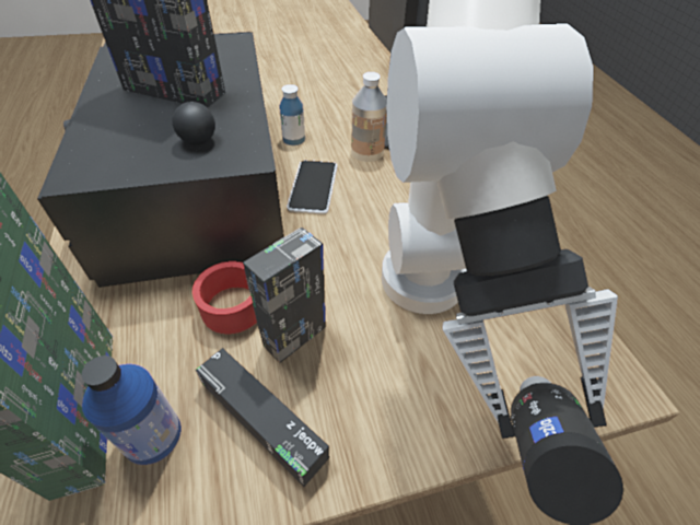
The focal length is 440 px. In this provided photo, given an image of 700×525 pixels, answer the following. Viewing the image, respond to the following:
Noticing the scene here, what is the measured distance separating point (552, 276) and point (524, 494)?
1.211 meters

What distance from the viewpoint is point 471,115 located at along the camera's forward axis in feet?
0.848

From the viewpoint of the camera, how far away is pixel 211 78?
68.3cm

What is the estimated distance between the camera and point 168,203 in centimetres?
58.7

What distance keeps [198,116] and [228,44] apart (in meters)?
0.368

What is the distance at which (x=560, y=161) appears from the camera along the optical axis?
0.290 m

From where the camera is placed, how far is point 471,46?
0.850 feet

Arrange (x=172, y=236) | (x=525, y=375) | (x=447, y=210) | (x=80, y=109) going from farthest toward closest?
(x=80, y=109) > (x=172, y=236) > (x=525, y=375) > (x=447, y=210)

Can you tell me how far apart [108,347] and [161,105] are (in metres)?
0.380

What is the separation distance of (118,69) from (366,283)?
1.714 feet

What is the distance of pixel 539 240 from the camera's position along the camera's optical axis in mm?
284

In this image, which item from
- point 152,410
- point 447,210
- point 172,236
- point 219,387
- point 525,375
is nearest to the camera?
point 447,210

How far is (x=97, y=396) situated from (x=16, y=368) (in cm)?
7.2

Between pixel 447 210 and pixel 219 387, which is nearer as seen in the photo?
pixel 447 210

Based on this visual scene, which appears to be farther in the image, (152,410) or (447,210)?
(152,410)

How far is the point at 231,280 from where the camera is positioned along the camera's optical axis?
663 mm

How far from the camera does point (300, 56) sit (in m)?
1.251

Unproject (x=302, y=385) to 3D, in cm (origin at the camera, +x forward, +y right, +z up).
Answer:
(56.8, -6.2, -15.9)

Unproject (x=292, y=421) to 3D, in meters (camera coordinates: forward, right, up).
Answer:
(0.496, -0.065, -0.180)

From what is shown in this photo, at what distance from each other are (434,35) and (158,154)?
0.465 metres

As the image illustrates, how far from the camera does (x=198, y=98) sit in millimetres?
683

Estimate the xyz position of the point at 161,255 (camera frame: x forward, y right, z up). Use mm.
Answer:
(649, -279, 11)
